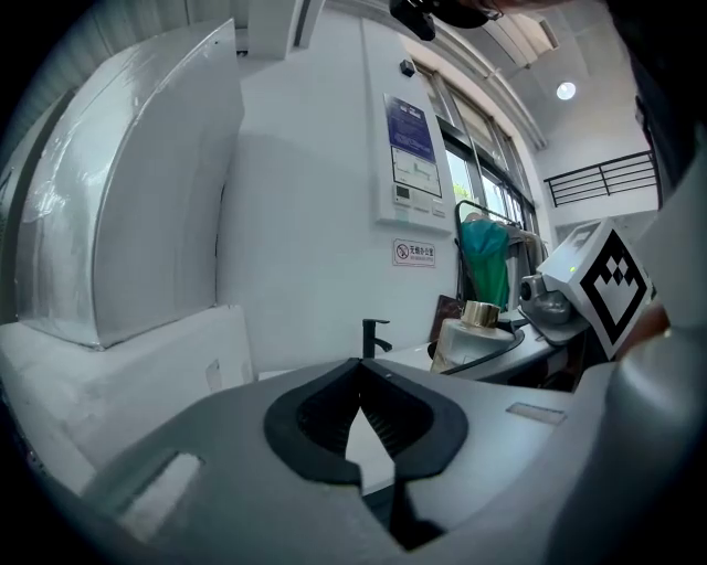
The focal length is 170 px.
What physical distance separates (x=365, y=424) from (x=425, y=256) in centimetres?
68.3

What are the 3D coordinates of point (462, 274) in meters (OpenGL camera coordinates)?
(0.546, 0.034, -0.766)

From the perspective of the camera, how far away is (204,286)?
1.037ft

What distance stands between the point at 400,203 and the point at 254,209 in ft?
1.784

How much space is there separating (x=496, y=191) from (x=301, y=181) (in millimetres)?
2584

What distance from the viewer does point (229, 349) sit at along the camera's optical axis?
30.9cm

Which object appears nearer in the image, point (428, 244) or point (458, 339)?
point (458, 339)

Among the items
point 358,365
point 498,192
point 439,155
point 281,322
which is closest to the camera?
point 358,365

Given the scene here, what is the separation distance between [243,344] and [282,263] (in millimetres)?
272

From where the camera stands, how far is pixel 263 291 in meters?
0.479

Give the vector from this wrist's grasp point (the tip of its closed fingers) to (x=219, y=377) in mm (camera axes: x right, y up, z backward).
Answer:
(-264, -130, -126)

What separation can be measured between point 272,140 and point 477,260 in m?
1.101

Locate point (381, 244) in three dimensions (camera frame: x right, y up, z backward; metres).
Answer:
(0.105, 0.146, -0.651)

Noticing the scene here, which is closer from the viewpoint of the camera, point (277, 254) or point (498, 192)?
point (277, 254)

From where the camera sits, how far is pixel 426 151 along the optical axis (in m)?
0.716

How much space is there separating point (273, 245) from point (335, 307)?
11.42 inches

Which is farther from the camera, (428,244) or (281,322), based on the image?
(428,244)

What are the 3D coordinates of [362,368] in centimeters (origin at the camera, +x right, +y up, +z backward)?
(0.5, -5.4, -9.6)

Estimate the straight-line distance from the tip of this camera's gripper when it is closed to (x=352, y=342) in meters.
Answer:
0.509

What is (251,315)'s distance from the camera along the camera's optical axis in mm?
461

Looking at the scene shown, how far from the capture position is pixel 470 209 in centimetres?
84.3

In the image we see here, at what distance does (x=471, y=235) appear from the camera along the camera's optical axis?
77.4 centimetres

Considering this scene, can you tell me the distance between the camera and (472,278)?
2.442ft

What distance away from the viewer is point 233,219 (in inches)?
17.39

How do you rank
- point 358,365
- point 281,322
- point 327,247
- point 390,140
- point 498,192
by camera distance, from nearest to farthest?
point 358,365, point 281,322, point 327,247, point 390,140, point 498,192

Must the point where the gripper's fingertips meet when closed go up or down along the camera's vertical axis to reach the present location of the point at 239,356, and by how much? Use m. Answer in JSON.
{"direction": "down", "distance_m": 0.144}

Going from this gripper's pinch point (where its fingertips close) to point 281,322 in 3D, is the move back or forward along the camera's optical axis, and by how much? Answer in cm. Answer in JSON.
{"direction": "forward", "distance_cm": 38.7}
